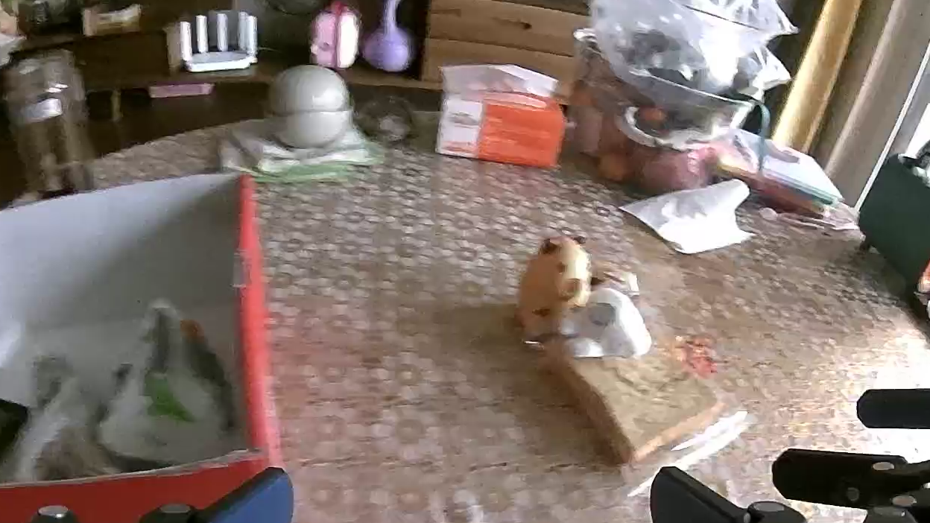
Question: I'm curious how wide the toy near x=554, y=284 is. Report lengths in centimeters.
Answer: 4.9 centimetres

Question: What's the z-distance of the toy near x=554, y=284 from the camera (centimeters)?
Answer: About 37.1 centimetres from the camera.

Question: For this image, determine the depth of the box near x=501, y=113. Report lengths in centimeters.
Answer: It's about 55.5 centimetres away.

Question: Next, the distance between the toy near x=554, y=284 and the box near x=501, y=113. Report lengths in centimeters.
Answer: About 27.3 centimetres.

